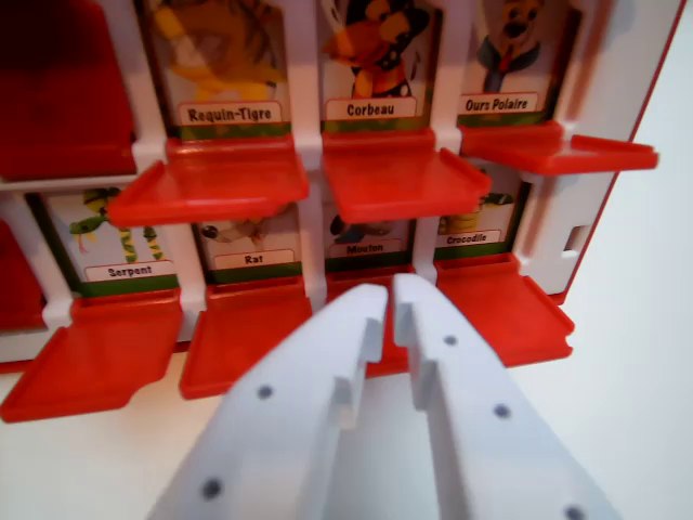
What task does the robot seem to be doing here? It seems to be reaching toward the game board, perhaps to flip one of its flaps.
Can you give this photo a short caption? A white gripper in front of a red and white game board with cartoon animal cards labelled in French.
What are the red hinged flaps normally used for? They are normally flipped up or down to hide or show the picture cards during a game.
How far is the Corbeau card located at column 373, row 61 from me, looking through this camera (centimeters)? 8.0 cm
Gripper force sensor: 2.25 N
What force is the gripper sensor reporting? The gripper force sensor is reporting 2.25 N.
